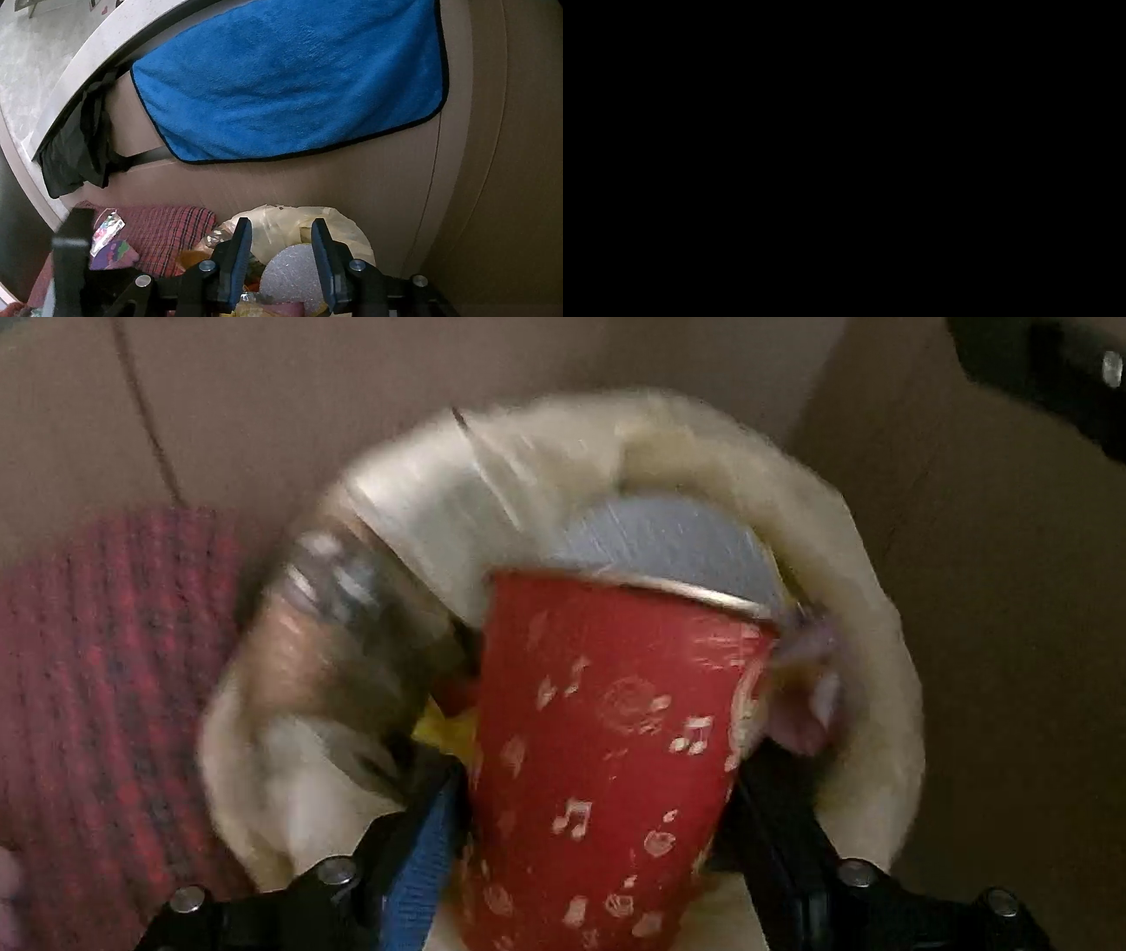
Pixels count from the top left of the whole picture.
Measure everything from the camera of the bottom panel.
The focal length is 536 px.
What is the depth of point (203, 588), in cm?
16.1
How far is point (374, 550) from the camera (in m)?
0.175
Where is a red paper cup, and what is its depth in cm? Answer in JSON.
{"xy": [611, 769], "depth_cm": 8.4}
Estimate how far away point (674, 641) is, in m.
0.084
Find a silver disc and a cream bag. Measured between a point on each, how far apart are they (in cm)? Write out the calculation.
Silver disc: pixel (662, 544), depth ≈ 21.7 cm
Cream bag: pixel (870, 596), depth ≈ 19.7 cm
Difference in the image plane ≈ 8.7 cm
Depth difference = 21.7 − 19.7 = 2.0 cm
Distance = √(difference in the image plane² + depth difference²) = √(8.7² + 2.0²) = 8.9 cm
